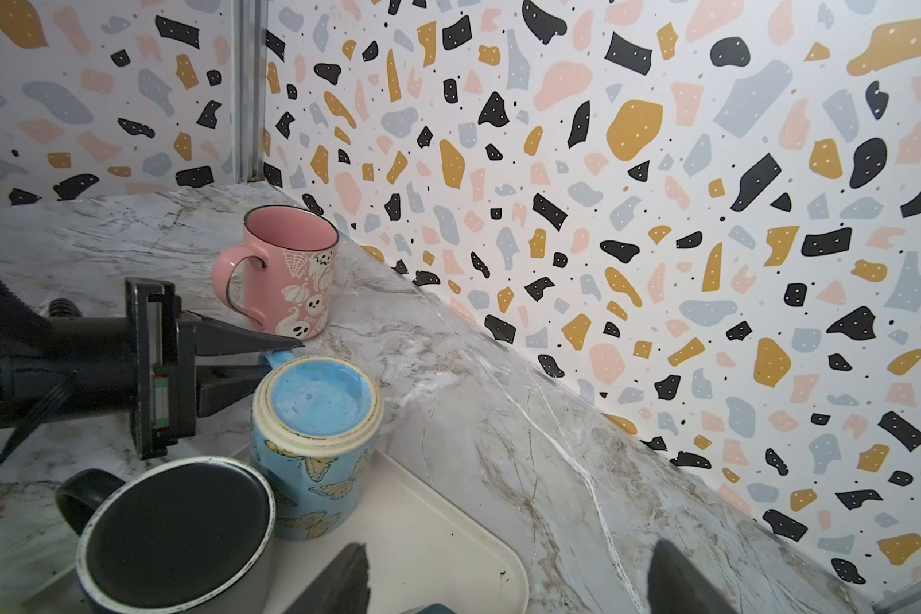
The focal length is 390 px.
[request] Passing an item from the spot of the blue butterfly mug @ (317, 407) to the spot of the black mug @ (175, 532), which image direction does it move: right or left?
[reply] left
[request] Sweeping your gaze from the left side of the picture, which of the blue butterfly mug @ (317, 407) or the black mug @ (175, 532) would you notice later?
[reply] the blue butterfly mug
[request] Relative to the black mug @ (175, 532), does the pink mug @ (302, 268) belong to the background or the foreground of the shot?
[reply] the background
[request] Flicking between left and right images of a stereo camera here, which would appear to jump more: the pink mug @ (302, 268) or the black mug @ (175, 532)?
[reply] the black mug
